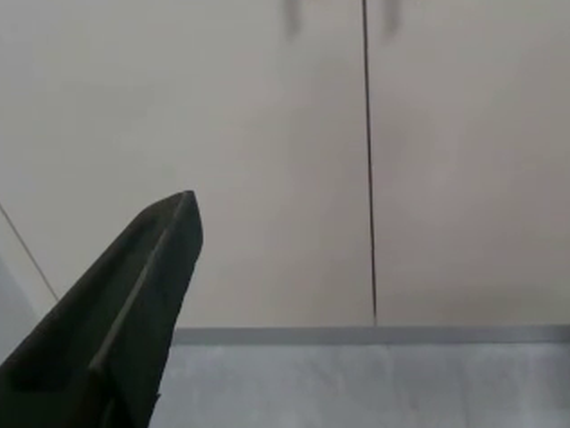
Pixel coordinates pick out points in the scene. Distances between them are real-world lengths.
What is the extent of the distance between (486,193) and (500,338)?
12.93 inches

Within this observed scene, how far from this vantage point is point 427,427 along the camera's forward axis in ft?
2.472

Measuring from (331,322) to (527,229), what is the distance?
282 millimetres

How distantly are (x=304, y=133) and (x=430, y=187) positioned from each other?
14.4 centimetres

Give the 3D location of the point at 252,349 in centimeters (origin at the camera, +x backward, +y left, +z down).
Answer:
(-88.0, 4.6, 20.3)

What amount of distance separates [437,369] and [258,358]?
265 millimetres

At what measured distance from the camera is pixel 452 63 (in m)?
0.497

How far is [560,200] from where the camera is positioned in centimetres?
58.6

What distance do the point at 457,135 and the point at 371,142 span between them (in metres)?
0.084

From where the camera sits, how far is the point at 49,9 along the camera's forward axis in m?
0.506

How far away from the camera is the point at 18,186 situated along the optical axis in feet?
2.091

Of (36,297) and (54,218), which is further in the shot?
(36,297)

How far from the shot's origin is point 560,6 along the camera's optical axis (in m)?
0.451

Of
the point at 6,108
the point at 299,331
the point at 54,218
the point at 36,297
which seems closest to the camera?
the point at 6,108

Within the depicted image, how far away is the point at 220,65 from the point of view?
52.5 cm

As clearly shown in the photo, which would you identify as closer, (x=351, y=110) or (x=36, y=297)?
(x=351, y=110)

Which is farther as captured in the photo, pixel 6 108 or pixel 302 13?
pixel 6 108

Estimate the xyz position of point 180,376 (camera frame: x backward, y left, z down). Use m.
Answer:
(-0.868, 0.148, 0.237)

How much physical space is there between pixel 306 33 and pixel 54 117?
0.250m

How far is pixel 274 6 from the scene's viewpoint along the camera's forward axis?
1.584ft

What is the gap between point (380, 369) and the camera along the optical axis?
2.714 feet

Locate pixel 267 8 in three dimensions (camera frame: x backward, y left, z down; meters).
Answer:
(-0.485, 0.013, -0.166)

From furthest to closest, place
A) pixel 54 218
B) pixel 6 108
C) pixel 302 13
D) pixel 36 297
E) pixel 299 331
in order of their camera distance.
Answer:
pixel 299 331 > pixel 36 297 > pixel 54 218 > pixel 6 108 > pixel 302 13
